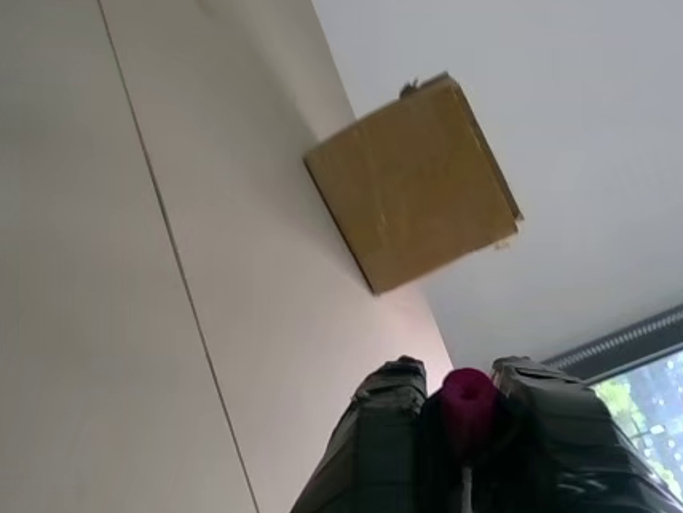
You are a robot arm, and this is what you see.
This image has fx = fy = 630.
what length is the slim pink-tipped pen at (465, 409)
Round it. Approx. 0.01 metres.
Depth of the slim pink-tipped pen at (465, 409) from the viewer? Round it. Approx. 0.08 metres.
